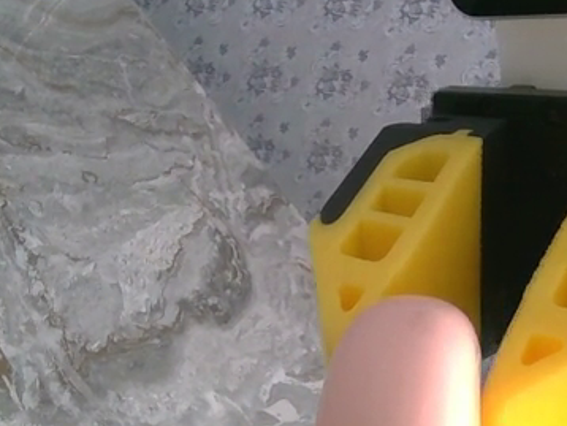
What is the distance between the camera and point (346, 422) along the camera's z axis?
0.229 feet

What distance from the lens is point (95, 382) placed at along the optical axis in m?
0.393

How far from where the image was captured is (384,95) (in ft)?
2.271

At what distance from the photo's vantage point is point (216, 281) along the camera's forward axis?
0.531 meters

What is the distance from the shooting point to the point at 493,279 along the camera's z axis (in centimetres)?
13.8

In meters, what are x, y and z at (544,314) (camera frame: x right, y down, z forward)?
(0.037, 0.014, 0.084)

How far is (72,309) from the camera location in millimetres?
415

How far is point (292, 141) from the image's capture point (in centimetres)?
75.1

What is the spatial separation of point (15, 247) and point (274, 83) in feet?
1.331

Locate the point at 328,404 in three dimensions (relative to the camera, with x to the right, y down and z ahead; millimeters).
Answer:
(5, 23, 73)

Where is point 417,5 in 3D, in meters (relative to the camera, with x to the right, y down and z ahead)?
(0.141, -0.216, 0.658)

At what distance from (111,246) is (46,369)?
11.8 cm

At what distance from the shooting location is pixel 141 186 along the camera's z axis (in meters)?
0.540

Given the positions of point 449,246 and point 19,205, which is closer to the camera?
point 449,246

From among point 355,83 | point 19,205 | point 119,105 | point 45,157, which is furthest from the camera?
point 355,83

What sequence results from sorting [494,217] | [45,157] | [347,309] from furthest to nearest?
[45,157], [494,217], [347,309]

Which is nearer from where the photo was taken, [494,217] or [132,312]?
[494,217]

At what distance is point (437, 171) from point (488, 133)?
0.049 ft

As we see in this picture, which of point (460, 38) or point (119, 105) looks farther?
point (460, 38)

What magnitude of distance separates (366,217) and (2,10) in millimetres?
519

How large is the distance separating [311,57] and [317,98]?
4.5 centimetres

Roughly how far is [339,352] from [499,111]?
0.087 meters

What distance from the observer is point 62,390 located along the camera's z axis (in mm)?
376
